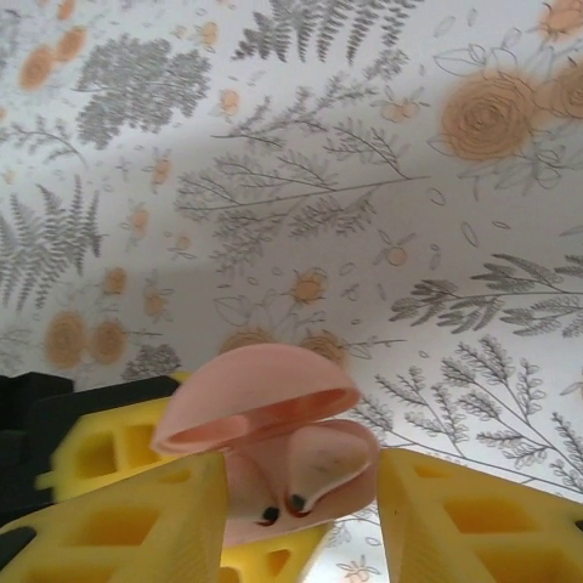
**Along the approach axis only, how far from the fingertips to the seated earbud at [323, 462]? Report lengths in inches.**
Approx. 0.2 inches.

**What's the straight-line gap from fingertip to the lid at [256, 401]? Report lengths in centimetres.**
Approx. 1.6 centimetres.

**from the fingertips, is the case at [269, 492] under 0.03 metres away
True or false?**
True.

